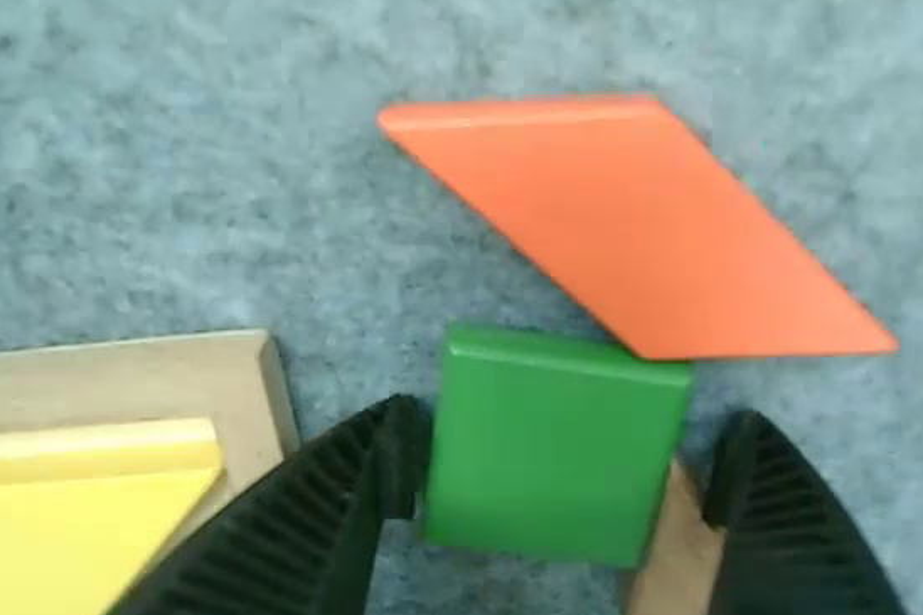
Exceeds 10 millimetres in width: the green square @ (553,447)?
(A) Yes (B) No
A
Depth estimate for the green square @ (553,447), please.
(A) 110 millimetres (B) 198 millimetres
A
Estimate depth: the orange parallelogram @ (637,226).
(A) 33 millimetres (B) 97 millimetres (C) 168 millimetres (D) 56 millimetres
B
